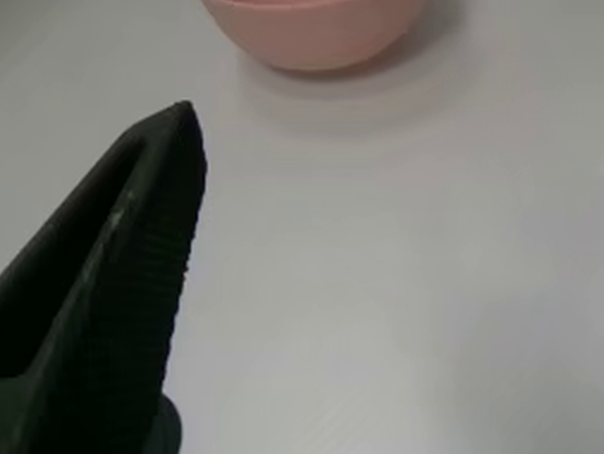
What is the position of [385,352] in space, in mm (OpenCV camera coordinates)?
(37, 54, 337)

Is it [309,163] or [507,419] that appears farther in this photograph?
[309,163]

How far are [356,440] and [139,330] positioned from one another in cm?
23.1

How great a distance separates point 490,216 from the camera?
0.374m

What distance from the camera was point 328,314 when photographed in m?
0.358

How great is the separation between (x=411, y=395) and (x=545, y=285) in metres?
0.079

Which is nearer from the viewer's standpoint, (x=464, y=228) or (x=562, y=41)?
(x=464, y=228)

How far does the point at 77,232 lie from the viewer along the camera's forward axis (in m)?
0.096

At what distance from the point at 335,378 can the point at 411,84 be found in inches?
7.72

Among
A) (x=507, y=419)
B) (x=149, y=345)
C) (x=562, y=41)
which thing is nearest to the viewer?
(x=149, y=345)

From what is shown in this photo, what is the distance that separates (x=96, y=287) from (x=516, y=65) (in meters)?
0.400

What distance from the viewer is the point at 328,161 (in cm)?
42.4

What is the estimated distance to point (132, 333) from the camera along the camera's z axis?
0.096 meters

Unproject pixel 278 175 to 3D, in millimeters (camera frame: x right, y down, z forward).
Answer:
(-11, -28, 425)

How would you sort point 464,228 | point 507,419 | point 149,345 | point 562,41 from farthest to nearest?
point 562,41, point 464,228, point 507,419, point 149,345

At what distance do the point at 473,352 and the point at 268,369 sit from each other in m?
0.089

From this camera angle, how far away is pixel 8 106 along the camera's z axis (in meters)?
0.523

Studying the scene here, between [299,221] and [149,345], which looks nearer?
[149,345]

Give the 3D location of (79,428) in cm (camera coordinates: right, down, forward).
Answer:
(-2.2, 2.0, 8.4)

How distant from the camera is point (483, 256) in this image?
1.174 feet

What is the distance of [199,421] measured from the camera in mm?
338

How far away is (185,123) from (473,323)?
9.73 inches

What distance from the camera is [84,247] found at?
0.311ft
